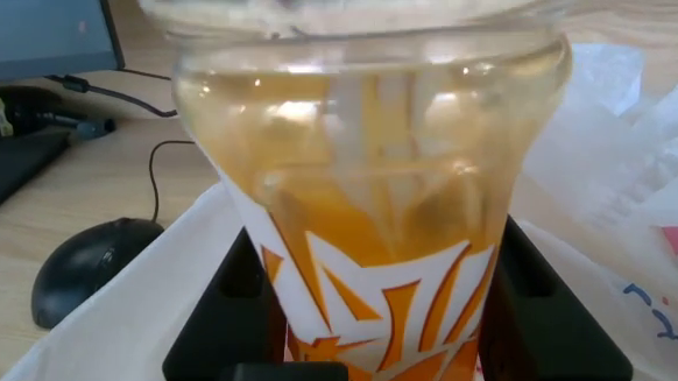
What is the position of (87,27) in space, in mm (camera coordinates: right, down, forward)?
(-207, -135, 318)

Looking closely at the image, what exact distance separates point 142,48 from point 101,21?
0.461 ft

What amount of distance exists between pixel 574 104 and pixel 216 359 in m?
0.156

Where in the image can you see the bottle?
(372, 221)

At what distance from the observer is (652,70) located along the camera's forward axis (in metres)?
0.363

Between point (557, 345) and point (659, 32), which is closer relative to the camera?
point (557, 345)

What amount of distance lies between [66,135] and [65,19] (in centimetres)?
17.5

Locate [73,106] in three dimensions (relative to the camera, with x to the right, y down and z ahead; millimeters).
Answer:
(-338, -107, 490)

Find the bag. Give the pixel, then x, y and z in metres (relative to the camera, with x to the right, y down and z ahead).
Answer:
(645, 162), at (0.120, -0.011, 0.145)

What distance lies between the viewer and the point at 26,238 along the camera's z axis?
305 millimetres

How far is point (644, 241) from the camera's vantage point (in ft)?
0.566

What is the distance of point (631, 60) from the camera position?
0.509ft

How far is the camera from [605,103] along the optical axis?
14.9cm

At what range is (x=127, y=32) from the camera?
17.37 inches

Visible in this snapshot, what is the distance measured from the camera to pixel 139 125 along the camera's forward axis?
1.579ft

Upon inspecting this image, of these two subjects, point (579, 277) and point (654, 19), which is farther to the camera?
point (654, 19)

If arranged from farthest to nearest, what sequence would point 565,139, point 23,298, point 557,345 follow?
point 23,298 > point 565,139 > point 557,345

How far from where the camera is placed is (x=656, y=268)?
174 mm

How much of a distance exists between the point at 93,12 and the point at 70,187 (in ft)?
0.537
